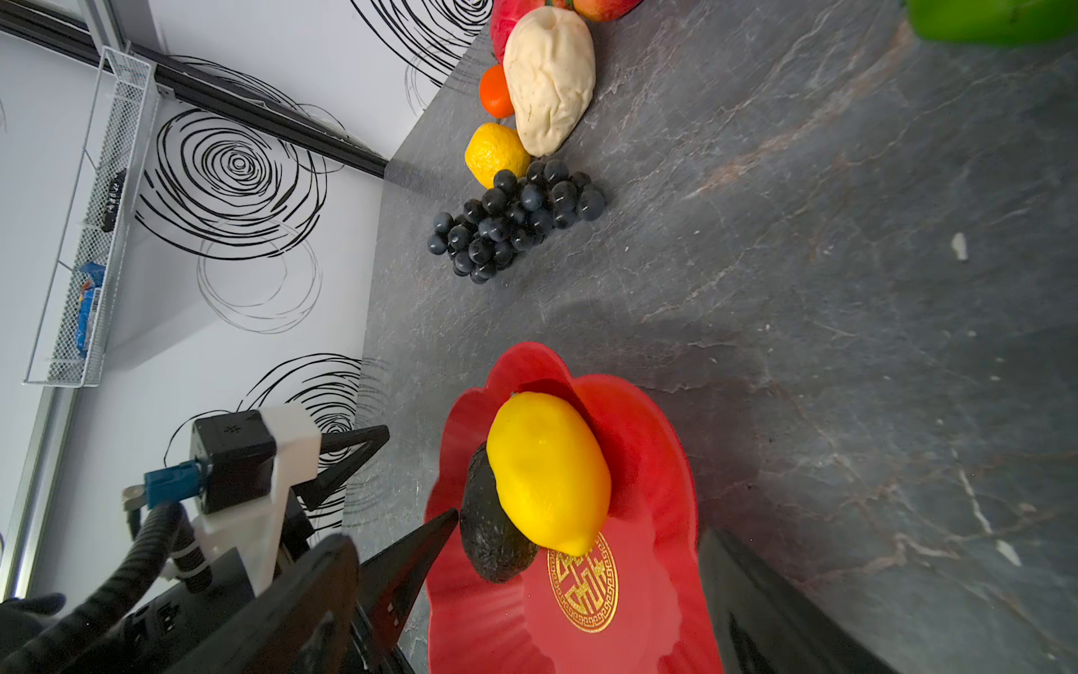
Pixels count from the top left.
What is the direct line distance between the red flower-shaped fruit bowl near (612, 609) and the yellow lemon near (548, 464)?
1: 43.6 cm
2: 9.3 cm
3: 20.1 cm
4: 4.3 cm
2
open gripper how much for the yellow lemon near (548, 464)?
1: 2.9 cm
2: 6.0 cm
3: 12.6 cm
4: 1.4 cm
2
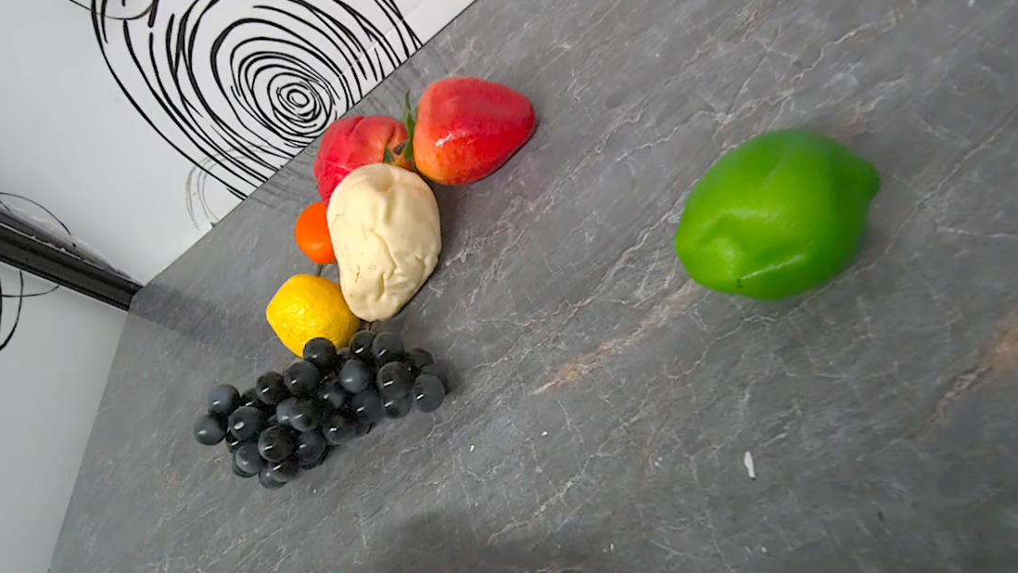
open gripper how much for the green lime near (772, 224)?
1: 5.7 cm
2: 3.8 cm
1
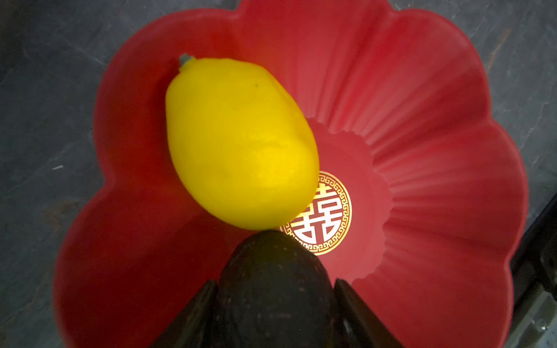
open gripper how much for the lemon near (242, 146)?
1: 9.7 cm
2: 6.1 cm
2
